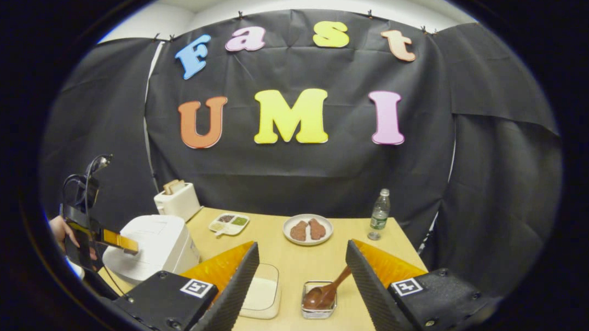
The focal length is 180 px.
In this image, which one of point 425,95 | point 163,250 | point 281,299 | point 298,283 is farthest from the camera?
point 425,95

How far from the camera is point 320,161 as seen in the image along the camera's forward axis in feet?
2.703

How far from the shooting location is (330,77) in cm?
76.9

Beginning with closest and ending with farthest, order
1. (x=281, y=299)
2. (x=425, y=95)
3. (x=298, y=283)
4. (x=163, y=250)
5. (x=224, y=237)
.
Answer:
(x=163, y=250) → (x=281, y=299) → (x=298, y=283) → (x=224, y=237) → (x=425, y=95)

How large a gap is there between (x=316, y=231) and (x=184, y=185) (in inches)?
26.14

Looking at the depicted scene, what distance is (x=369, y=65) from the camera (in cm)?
73.0

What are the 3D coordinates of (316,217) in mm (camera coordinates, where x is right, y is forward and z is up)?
(95, 722, -252)

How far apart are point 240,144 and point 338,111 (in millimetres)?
509

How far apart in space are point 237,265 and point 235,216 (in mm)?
726

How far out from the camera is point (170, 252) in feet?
0.906

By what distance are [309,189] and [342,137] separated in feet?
1.066

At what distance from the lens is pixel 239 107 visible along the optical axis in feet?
2.638

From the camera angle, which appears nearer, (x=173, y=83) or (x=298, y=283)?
(x=298, y=283)

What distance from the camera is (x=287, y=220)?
28.04 inches

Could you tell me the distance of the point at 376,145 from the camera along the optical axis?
77.8 centimetres

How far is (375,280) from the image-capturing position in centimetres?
7.1

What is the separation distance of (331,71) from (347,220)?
2.692 feet

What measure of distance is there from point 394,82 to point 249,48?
31.84 inches

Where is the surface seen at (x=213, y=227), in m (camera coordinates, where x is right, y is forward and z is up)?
(-0.354, 0.660, -0.297)

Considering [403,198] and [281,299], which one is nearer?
[281,299]

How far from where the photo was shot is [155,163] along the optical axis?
796 millimetres

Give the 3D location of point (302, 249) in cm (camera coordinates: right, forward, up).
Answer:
(2.8, 55.1, -33.0)

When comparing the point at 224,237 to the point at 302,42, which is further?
the point at 302,42
